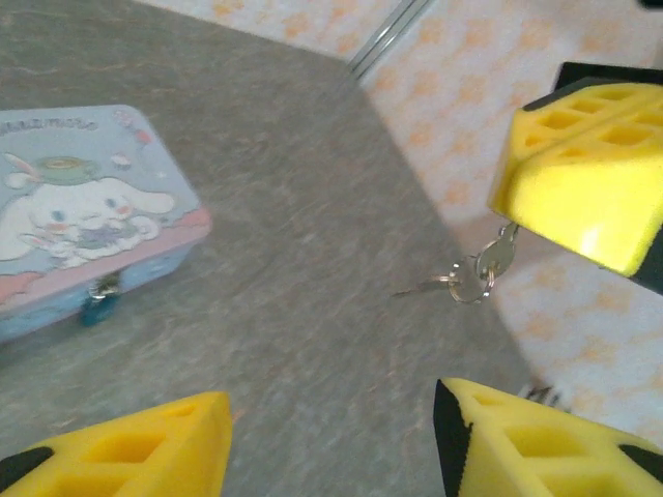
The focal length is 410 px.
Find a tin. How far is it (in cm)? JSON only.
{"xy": [93, 223], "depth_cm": 26.7}
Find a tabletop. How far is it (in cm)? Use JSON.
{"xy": [311, 342], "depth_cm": 42.9}
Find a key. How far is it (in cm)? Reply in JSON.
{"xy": [498, 257], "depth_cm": 11.8}
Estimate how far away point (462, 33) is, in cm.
72.9
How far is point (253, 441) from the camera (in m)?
0.340
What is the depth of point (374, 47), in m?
0.824
